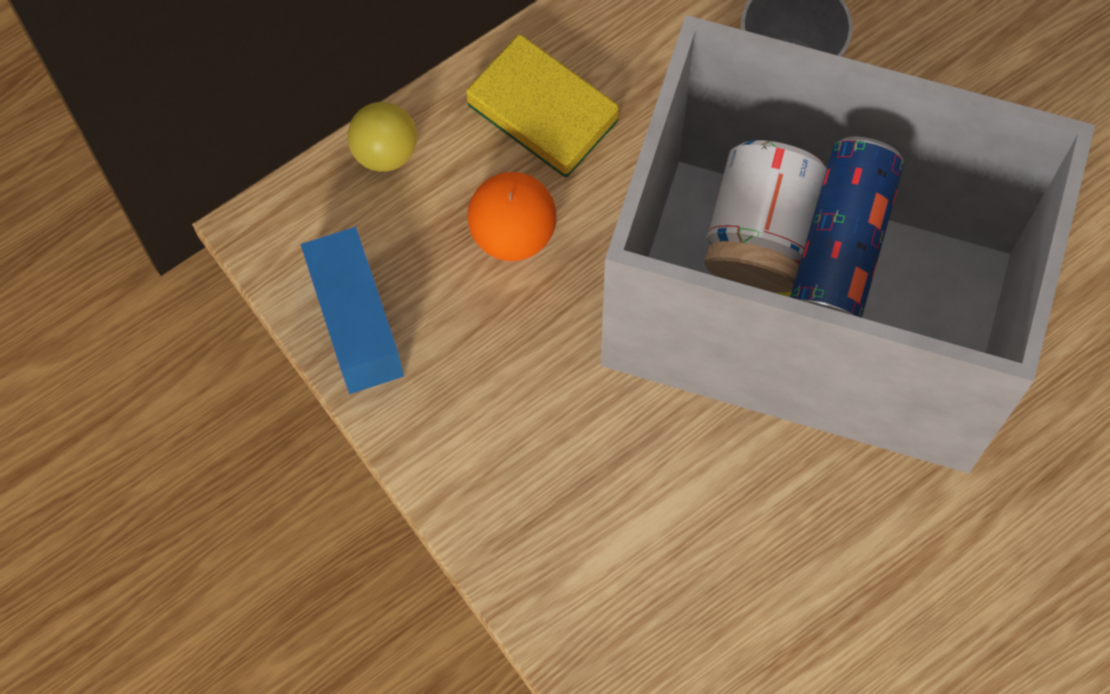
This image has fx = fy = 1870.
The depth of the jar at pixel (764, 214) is 1.35 m.
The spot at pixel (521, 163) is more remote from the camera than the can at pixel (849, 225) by 0.23 m.
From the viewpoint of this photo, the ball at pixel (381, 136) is 1.50 m away.
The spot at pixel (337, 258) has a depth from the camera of 1.46 m.
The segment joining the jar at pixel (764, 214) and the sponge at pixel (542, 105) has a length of 0.28 m.
